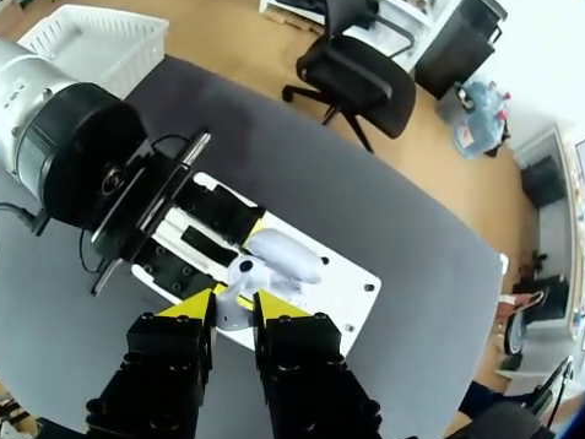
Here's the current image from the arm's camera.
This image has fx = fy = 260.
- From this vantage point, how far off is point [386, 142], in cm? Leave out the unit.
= 142.7
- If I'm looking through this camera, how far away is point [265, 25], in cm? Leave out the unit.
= 145.3
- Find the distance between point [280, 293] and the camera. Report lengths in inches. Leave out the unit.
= 5.8
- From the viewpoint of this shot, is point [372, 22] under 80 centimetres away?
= No.
